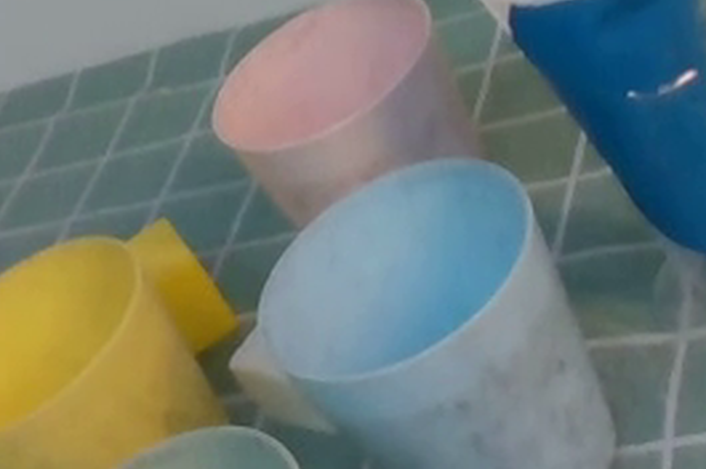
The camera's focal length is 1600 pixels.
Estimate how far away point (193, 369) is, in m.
0.461
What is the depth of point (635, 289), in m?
0.458
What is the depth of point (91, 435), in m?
0.426
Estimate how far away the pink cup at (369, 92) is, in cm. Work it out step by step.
True span: about 6.9 cm
Edge pixels: (230, 148), (445, 62)
Span in pixels = sqrt((445 - 230)^2 + (148 - 62)^2) = 232 px
Distance from the camera = focal length * true span / span in pixels = 1600 * 6.9 / 232 = 47.6 cm
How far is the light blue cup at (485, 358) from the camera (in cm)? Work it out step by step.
True span: about 9.6 cm
Edge pixels: (302, 232), (614, 447)
Span in pixels = sqrt((614 - 302)^2 + (447 - 232)^2) = 379 px
Distance from the camera = focal length * true span / span in pixels = 1600 * 9.6 / 379 = 40.5 cm
